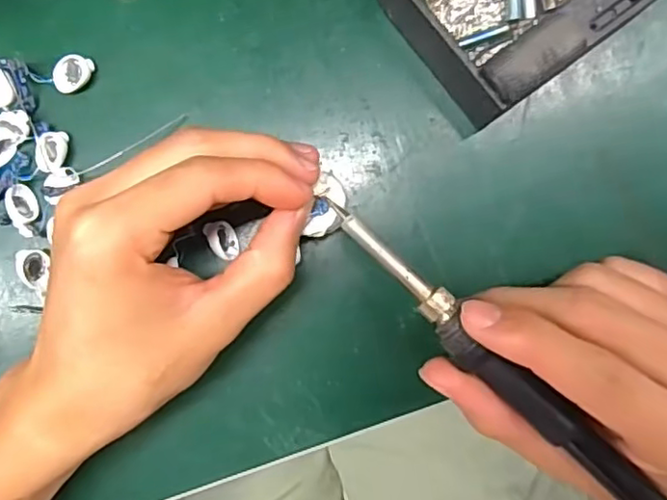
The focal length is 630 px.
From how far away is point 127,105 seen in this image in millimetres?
280

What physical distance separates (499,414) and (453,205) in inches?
3.53

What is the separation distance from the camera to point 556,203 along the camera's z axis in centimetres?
29.0

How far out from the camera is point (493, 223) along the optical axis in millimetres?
289

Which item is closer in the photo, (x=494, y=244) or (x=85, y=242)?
(x=85, y=242)

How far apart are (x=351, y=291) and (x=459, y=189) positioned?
65 mm

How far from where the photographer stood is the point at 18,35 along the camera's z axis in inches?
10.81

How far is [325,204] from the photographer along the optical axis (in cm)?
25.6

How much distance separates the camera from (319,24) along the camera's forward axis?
282 mm

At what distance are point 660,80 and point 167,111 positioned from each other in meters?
0.21

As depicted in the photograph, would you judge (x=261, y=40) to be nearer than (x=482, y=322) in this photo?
No

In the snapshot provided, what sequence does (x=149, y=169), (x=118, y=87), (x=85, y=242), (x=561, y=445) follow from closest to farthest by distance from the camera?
1. (x=85, y=242)
2. (x=149, y=169)
3. (x=561, y=445)
4. (x=118, y=87)

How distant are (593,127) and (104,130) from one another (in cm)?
21.7

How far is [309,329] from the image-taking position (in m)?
0.28

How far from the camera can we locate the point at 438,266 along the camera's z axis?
28.7 cm

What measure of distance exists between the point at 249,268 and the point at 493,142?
0.13m

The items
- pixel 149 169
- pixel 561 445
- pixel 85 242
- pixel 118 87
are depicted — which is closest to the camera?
pixel 85 242

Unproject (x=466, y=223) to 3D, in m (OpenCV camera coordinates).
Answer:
(0.057, -0.012, 0.289)

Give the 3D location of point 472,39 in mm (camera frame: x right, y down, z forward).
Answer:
(59, -91, 277)

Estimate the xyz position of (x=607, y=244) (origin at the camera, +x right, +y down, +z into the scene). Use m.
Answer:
(0.114, -0.003, 0.291)

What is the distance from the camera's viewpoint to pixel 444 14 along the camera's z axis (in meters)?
0.27

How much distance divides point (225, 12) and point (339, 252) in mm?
123

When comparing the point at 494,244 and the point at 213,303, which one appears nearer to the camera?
the point at 213,303
